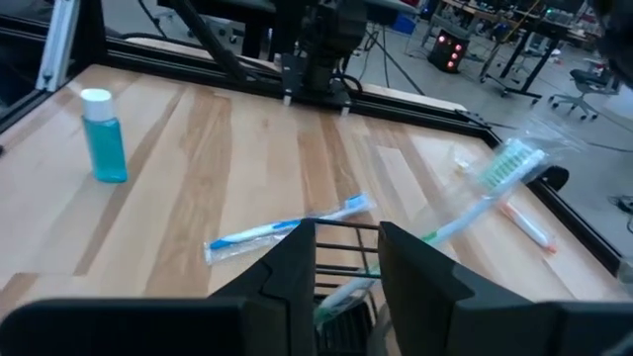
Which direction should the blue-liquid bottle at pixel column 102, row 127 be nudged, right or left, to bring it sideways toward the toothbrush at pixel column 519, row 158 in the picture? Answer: right
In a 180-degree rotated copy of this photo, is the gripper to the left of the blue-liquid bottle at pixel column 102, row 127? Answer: yes
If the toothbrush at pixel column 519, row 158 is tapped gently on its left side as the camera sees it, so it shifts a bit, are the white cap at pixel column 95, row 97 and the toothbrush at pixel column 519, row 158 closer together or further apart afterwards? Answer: further apart
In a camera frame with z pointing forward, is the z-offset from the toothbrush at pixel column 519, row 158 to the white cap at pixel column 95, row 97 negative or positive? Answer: positive
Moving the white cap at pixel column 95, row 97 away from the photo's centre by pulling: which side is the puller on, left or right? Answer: left
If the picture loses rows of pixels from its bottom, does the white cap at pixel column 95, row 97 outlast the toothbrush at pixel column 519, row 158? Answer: yes
